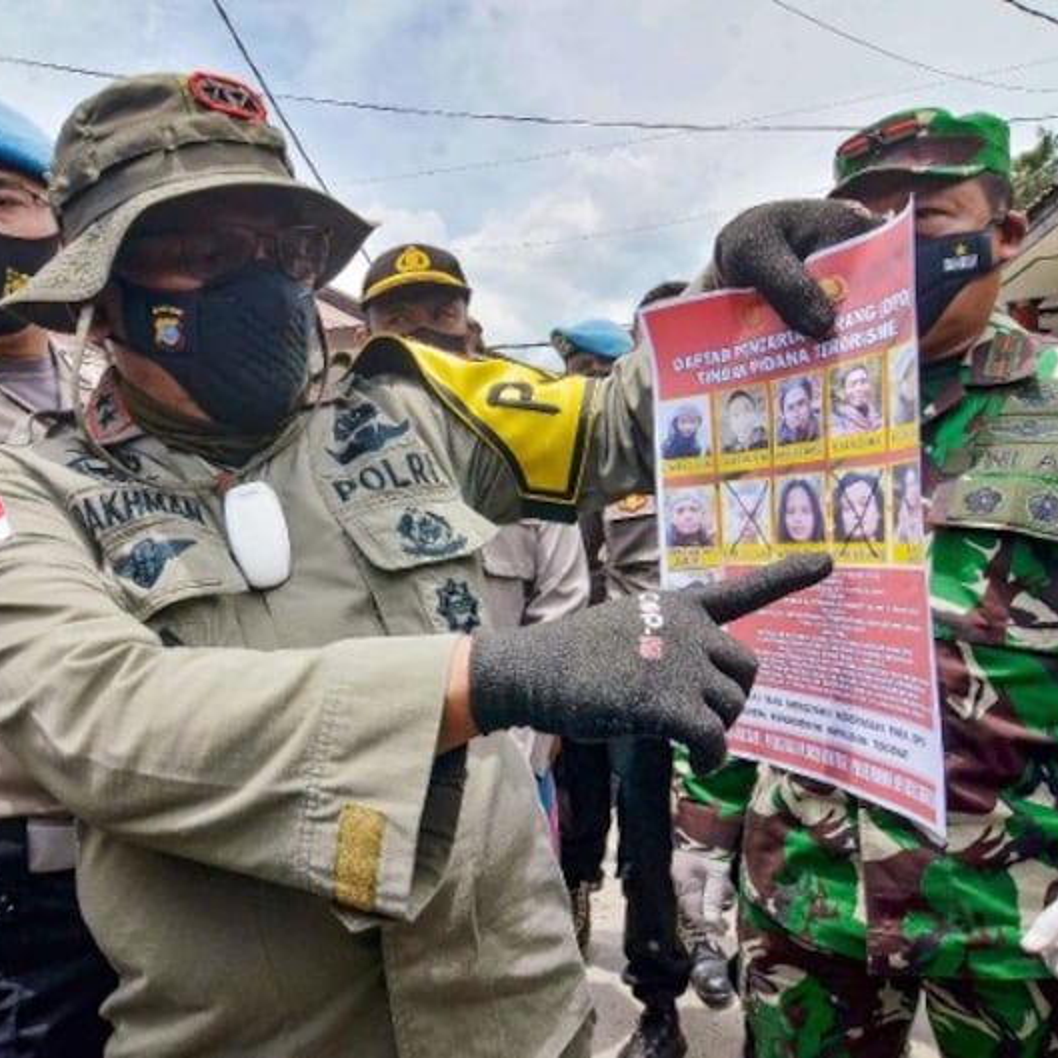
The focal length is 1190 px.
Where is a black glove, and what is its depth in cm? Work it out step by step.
Position in the image: (635, 663)
Opposite edges: (471, 707), (827, 575)
Size in the image = sqrt((827 - 471)^2 + (707 - 575)^2) = 380 px
Real size ≈ 21.6 cm
Depth = focal length * real size / size in the image = 1190 * 21.6 / 380 = 67.6 cm
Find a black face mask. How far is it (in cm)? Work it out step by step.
Position in the image: (229, 341)
Opposite edges: (123, 311), (307, 365)
Size in the image = sqrt((307 - 123)^2 + (365 - 311)^2) = 192 px
Real size ≈ 15.3 cm
Depth = focal length * real size / size in the image = 1190 * 15.3 / 192 = 94.8 cm
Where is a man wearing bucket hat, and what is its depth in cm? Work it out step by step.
Position in the image: (299, 619)
Opposite edges: (131, 83), (435, 1051)
Size in the image = sqrt((435 - 131)^2 + (1051 - 83)^2) = 1015 px
Real size ≈ 72.4 cm
Depth = focal length * real size / size in the image = 1190 * 72.4 / 1015 = 84.9 cm
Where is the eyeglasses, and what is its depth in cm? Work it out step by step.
Position in the image: (223, 253)
Opposite edges: (119, 259), (327, 247)
Size in the image = sqrt((327 - 119)^2 + (259 - 247)^2) = 208 px
Real size ≈ 16.9 cm
Depth = focal length * real size / size in the image = 1190 * 16.9 / 208 = 96.7 cm
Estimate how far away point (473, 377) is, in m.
1.05
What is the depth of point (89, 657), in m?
0.73
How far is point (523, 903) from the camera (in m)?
0.88
